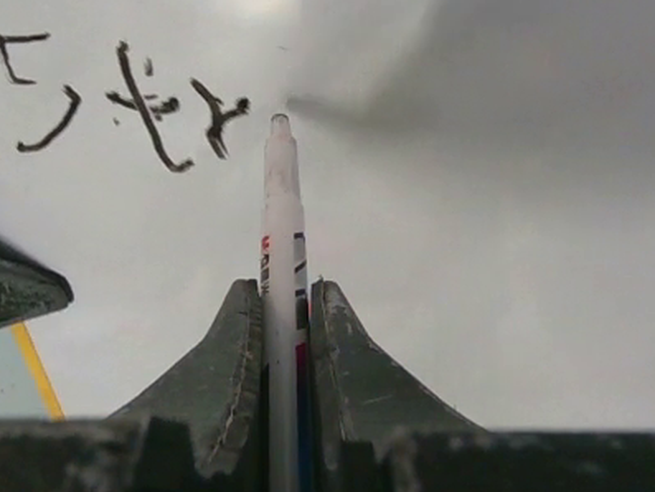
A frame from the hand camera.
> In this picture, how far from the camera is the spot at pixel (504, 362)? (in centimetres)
24.5 centimetres
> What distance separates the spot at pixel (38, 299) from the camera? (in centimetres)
23.6 centimetres
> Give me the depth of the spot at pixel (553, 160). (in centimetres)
19.1 centimetres
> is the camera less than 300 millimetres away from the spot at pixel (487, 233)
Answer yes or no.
yes
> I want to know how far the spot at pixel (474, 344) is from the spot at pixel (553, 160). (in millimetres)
75 millimetres
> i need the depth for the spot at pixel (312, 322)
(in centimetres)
11.5 centimetres
